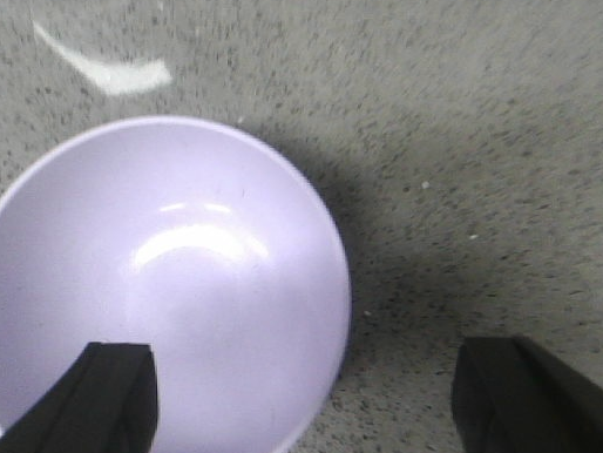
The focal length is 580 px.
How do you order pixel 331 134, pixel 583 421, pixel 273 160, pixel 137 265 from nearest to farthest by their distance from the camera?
pixel 583 421, pixel 273 160, pixel 137 265, pixel 331 134

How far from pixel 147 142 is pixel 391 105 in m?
0.116

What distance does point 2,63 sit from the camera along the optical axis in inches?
11.31

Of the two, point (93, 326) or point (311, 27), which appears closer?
point (93, 326)

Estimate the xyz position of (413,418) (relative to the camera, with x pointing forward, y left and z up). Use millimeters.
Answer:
(246, -47, -81)

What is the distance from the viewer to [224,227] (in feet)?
0.824

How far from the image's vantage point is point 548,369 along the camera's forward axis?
97 millimetres

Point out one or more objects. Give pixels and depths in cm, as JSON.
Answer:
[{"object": "bowl", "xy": [156, 282], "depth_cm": 25.1}]

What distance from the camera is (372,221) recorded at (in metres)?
0.265

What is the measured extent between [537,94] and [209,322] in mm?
185

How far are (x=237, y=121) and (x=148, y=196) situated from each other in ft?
0.194

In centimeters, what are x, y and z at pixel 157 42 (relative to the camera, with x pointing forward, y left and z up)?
(28.7, 7.0, 9.0)

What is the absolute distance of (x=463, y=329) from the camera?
25.3 cm

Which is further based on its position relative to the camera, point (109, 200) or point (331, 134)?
point (331, 134)

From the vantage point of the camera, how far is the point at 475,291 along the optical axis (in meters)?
0.257

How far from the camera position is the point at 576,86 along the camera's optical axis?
0.907 feet

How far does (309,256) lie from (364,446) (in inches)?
3.39

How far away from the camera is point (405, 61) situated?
0.281 meters
